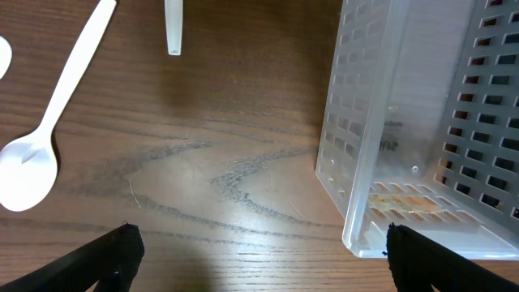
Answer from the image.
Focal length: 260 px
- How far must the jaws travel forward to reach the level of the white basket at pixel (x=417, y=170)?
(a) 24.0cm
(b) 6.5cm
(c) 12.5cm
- c
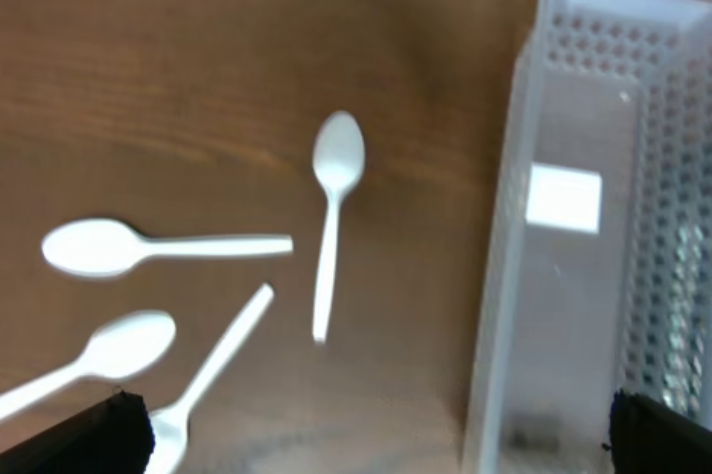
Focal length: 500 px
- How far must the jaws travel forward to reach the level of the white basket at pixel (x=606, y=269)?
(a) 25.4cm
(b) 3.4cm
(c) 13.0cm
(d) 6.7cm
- a
